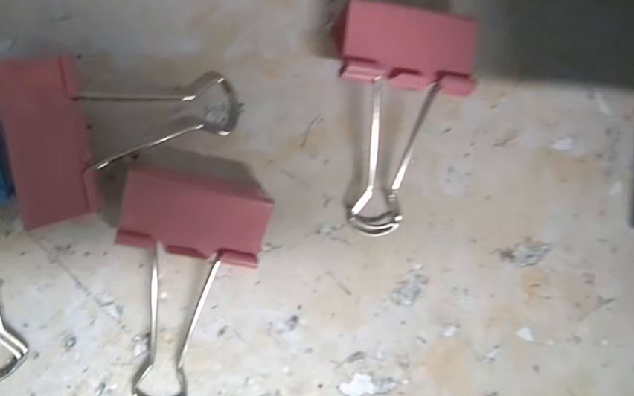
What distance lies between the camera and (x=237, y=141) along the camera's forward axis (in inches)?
7.20

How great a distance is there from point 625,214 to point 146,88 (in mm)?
210

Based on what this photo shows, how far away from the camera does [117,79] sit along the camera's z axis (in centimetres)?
16.7

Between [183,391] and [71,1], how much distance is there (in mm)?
138

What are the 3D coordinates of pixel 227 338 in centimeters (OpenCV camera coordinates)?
(-3.5, 4.8, 18.8)

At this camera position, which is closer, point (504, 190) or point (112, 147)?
point (112, 147)

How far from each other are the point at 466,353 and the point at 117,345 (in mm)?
139

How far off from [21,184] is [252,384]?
107 millimetres

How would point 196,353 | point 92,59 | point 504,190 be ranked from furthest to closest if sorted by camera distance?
point 504,190
point 196,353
point 92,59

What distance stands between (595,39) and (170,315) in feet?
0.680

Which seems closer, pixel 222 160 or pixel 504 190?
pixel 222 160

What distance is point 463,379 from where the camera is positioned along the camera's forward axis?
22.2 cm

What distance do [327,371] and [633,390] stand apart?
141 mm

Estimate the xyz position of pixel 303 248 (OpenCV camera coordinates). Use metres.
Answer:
(-0.007, 0.017, 0.195)

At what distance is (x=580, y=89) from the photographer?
0.229m

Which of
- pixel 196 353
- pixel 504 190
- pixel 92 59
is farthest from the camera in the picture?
pixel 504 190

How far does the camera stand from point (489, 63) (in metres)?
0.214

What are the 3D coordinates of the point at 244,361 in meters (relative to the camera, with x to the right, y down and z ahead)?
(-0.029, 0.057, 0.191)

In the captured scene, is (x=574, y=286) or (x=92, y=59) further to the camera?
(x=574, y=286)

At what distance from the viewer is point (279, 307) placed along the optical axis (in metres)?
0.194

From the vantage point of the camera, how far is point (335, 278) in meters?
0.200

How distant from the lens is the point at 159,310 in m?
0.180

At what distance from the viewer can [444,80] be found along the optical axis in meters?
0.185
